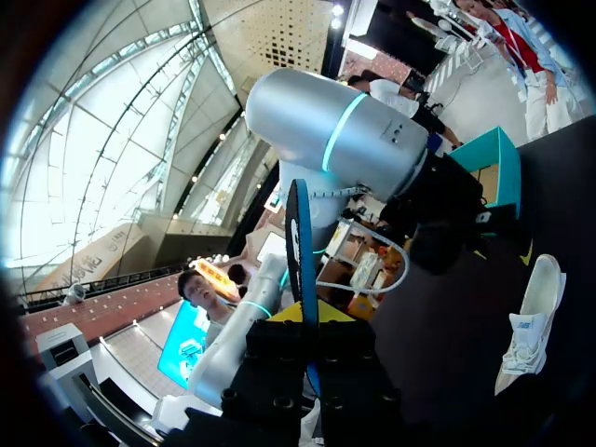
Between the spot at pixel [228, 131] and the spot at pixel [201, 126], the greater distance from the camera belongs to the spot at pixel [228, 131].
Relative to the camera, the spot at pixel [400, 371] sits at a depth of 1.5 feet.
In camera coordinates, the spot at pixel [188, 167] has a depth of 15.0 feet.
